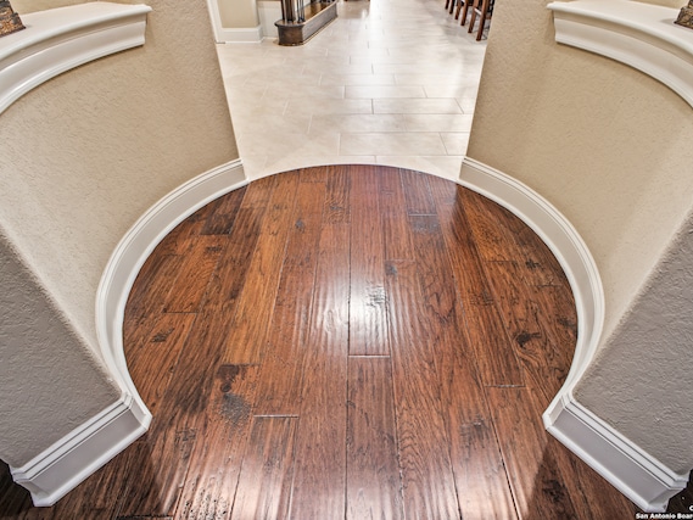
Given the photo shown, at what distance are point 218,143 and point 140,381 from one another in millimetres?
1223

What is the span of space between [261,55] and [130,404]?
431 cm

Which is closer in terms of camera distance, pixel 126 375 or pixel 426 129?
pixel 126 375

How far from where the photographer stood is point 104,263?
146 cm

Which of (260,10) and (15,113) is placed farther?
(260,10)

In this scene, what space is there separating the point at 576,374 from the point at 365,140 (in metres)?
1.99

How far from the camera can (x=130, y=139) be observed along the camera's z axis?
156 cm

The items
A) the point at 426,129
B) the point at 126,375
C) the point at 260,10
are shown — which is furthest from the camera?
the point at 260,10

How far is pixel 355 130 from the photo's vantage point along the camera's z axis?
2853 mm

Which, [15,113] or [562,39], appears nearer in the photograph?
[15,113]

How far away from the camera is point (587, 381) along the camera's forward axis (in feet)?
3.40

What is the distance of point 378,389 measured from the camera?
1.28 meters

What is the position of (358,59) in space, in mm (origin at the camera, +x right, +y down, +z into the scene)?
(136, -2201, 4331)

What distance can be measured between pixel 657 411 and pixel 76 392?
1.40 meters

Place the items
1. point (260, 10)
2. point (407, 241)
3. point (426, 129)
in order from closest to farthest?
point (407, 241) → point (426, 129) → point (260, 10)

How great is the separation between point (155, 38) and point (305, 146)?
122 centimetres

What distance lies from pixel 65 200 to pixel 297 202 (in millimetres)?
1076

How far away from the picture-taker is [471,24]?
203 inches

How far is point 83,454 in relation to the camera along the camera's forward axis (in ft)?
3.53

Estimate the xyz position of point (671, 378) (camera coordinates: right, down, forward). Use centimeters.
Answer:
(71, 26, 85)

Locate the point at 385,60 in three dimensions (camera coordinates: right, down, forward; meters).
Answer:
(0.42, -2.16, 4.28)

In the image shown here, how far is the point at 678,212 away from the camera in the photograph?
902 mm

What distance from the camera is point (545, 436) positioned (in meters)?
1.16
